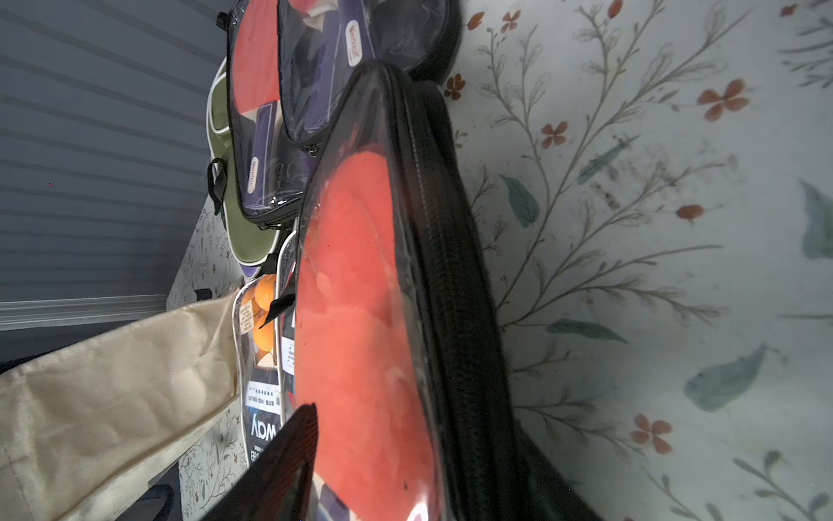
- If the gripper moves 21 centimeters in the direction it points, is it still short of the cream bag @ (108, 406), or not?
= No
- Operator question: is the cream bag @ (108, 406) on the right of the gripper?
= No
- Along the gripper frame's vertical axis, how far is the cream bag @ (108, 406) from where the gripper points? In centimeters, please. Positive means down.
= 18.7
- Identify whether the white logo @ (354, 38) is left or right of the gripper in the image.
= left
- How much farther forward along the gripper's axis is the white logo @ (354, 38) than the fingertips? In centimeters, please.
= 19.3
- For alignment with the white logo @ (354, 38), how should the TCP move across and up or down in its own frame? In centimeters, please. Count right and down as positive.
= (-3.9, -12.5)
